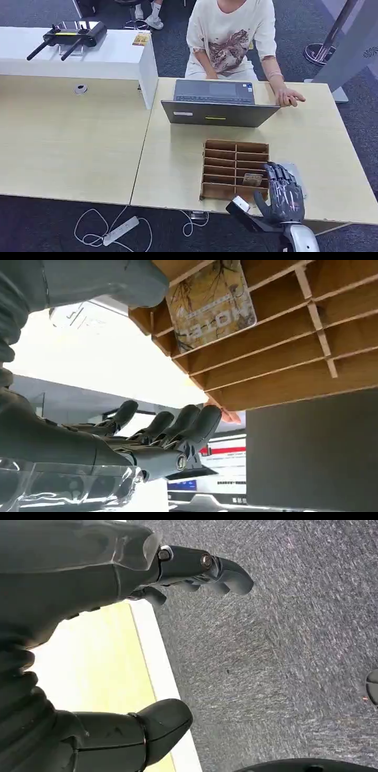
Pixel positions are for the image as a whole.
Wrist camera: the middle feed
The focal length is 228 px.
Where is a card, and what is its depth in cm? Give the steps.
Location: (209, 304)
Edge pixels: (171, 318), (246, 288)
Apparent size = √((246 − 171)² + (318 − 288)²) = 81 px
Actual size ≈ 5.2 cm
Distance from the camera = focal length × actual size ÷ apparent size = 228 × 5.2 ÷ 81 = 14.6 cm
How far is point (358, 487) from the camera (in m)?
0.209
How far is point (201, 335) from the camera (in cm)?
14.5
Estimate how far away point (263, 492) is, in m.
0.256
